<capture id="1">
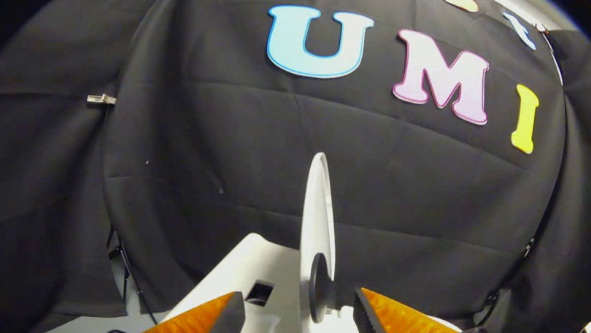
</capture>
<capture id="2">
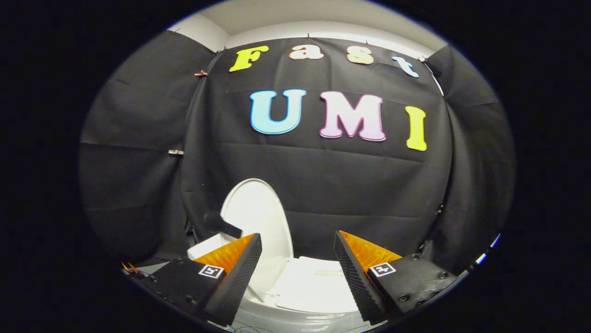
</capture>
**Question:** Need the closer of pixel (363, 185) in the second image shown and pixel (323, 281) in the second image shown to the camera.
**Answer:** Pixel (323, 281) in the second image shown

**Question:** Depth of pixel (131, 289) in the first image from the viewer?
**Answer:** 0.746 m

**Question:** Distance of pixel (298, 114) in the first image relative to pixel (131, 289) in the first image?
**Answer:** 1.078 m

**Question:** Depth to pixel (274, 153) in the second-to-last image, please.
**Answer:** 0.678 m

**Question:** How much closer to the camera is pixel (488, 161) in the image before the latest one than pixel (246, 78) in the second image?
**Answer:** 0.162 m

